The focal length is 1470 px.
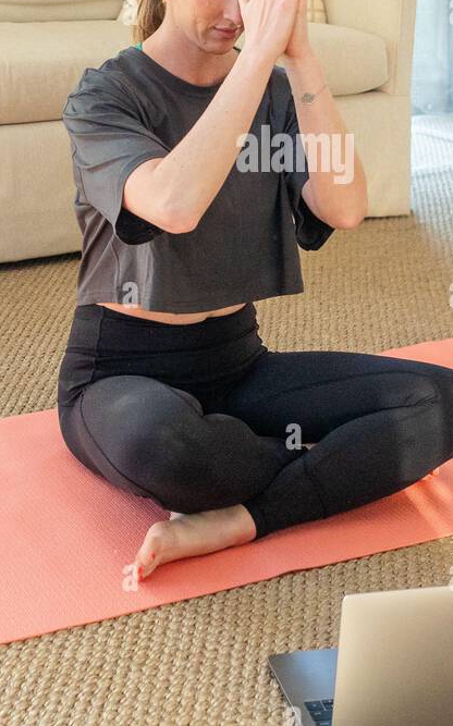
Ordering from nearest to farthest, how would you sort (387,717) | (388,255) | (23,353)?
1. (387,717)
2. (23,353)
3. (388,255)

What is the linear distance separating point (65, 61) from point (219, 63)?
104cm

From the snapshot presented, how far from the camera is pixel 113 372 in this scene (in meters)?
1.88

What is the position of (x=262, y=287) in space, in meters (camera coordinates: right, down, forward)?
(0.05, -0.10, 1.88)

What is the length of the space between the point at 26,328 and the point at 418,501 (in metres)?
0.90

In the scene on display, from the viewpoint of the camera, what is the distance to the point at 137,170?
5.47ft

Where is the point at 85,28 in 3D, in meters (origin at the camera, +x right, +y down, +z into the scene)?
(-0.31, -0.72, 3.14)

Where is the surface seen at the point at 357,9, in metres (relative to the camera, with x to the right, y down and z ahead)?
(0.30, -0.81, 3.30)

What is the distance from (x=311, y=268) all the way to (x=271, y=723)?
1.58 metres

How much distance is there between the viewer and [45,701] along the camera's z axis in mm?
1544

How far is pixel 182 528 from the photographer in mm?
1778

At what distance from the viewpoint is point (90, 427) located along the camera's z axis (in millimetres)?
1851

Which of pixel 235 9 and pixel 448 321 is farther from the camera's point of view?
pixel 448 321

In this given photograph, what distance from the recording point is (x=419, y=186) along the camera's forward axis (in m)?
3.67

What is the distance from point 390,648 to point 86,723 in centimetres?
34

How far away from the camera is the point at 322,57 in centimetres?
311

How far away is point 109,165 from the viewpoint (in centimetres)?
170

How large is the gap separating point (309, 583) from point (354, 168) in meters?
0.51

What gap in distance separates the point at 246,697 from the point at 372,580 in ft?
0.94

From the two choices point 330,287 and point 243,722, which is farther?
point 330,287

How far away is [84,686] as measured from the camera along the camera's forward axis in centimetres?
157

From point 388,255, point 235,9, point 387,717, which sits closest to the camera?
point 387,717

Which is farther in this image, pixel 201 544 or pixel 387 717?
pixel 201 544
